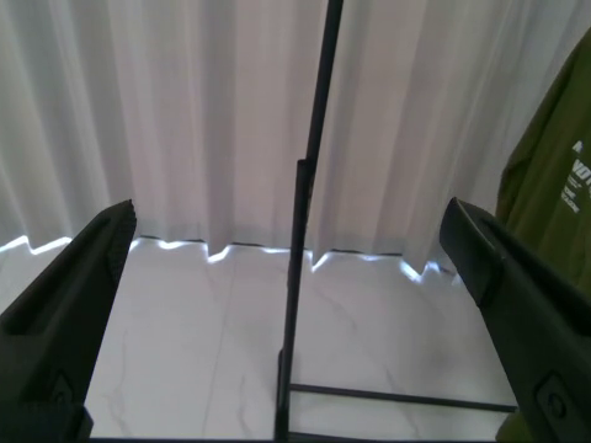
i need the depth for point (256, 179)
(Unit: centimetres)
153.7

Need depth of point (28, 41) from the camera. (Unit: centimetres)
112.5

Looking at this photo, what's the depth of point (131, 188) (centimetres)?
152.4

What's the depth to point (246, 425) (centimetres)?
105.9

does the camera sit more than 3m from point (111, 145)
no

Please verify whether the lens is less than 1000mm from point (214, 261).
no

